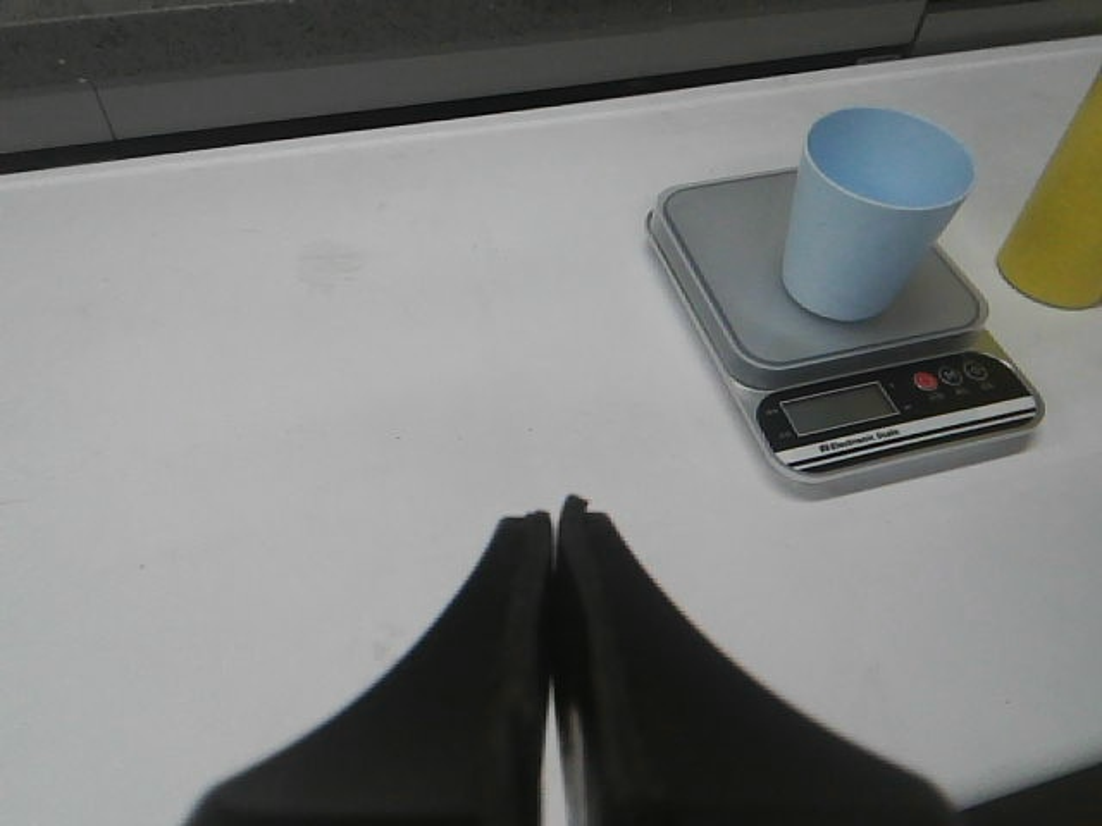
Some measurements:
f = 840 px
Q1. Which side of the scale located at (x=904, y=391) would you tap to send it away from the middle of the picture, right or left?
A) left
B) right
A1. A

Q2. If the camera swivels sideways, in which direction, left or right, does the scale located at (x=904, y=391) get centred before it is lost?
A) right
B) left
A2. A

